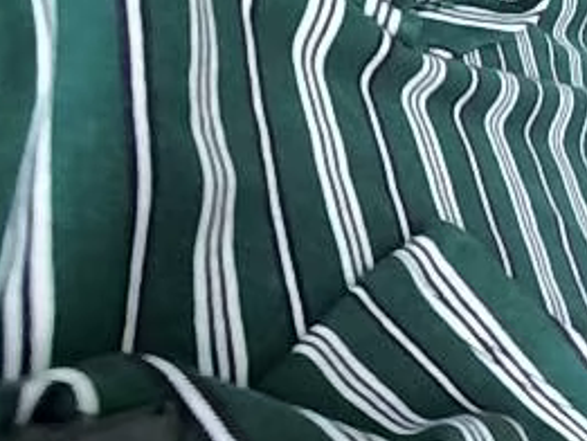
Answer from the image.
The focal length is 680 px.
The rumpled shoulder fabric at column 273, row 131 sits 18.7 centimetres from the camera.
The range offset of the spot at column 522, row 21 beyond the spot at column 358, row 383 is 14.8 centimetres.
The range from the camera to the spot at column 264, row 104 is 19.1 centimetres.
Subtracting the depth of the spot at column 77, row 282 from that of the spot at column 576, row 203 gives 12.6 centimetres.
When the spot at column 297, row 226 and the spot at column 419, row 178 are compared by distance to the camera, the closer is the spot at column 297, row 226.
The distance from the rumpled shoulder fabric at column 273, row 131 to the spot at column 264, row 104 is 0.8 centimetres.
